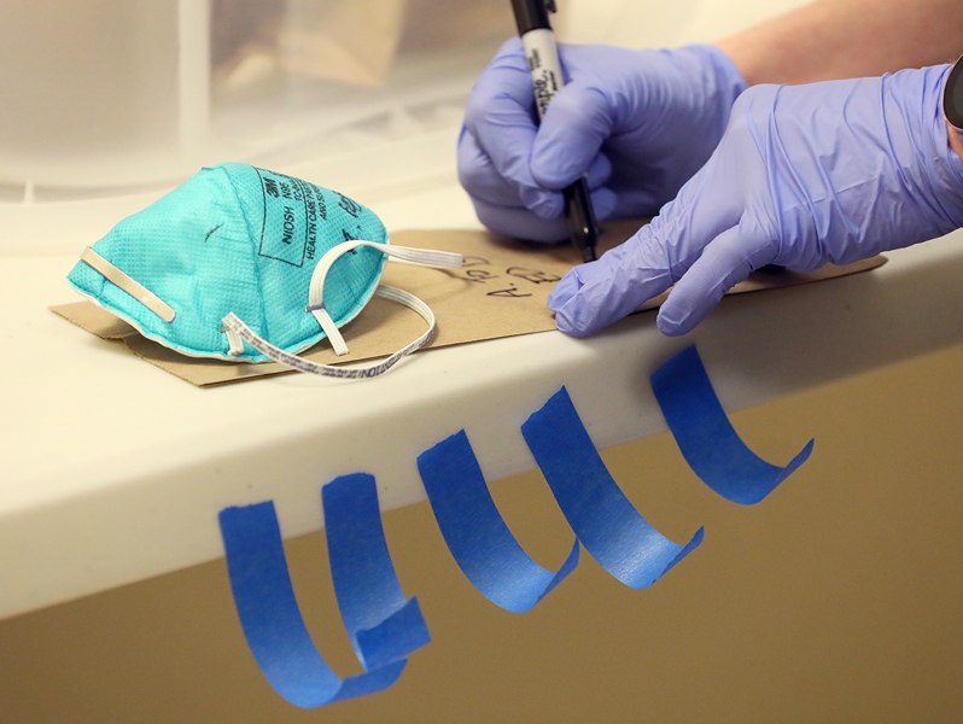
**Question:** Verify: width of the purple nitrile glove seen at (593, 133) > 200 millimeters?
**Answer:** no

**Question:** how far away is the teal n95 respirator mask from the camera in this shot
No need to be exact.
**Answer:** Approximately 446 millimeters.

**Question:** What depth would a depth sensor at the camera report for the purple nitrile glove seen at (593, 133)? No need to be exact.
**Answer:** Depth: 551 millimeters.

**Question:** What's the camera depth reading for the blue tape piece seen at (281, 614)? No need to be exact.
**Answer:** Around 409 millimeters.

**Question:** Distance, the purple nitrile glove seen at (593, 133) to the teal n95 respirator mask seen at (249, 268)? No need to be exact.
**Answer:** Just about 179 millimeters.

